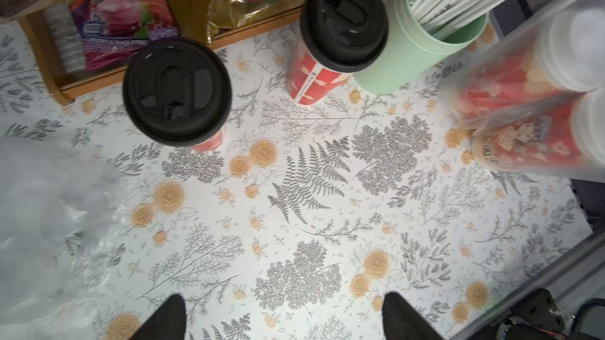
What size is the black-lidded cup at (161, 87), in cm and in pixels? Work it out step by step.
True size ≈ 8.5 cm
Opposite edges: (124, 79), (230, 104)
Size in pixels = √((230 − 124)² + (104 − 79)²) = 109 px
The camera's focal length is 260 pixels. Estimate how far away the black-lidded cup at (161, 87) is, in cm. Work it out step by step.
Depth = focal length × true size / size in pixels = 260 × 8.5 / 109 = 20.3 cm
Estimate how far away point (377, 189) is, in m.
0.421
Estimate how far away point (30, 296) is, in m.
0.332
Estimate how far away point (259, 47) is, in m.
0.414
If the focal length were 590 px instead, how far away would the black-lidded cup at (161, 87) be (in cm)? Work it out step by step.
Depth = focal length × true size / size in pixels = 590 × 8.5 / 109 = 46.0 cm
